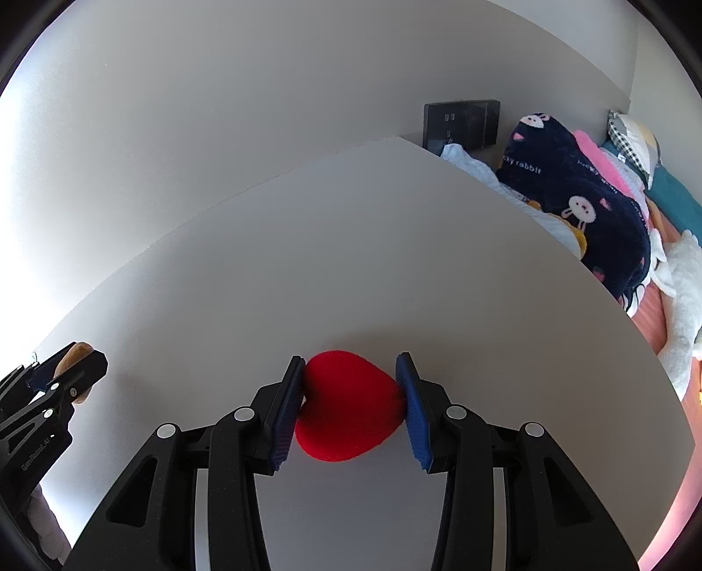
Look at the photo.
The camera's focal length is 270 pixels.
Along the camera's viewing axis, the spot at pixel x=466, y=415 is 7.3 centimetres out.
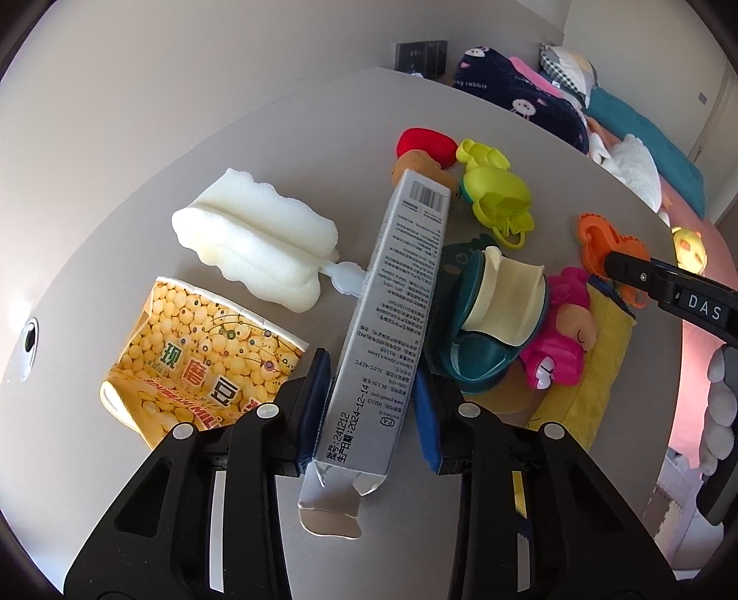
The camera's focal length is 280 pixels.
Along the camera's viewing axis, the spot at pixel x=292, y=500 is 9.7 centimetres out.
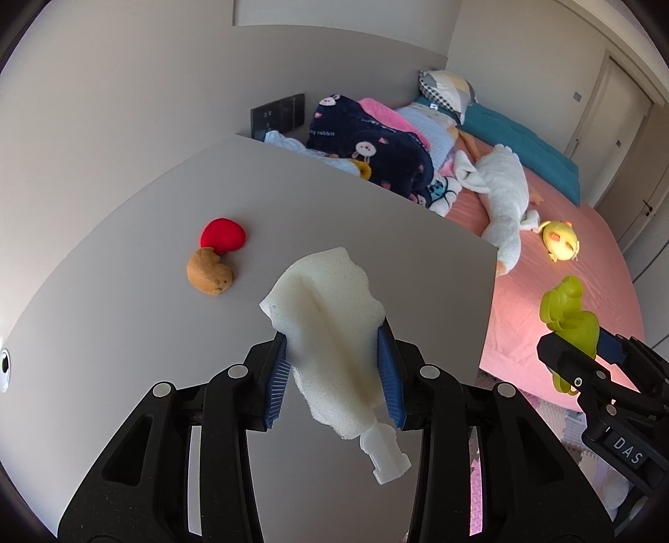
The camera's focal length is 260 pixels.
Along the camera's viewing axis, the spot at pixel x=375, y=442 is 9.1 centimetres out.
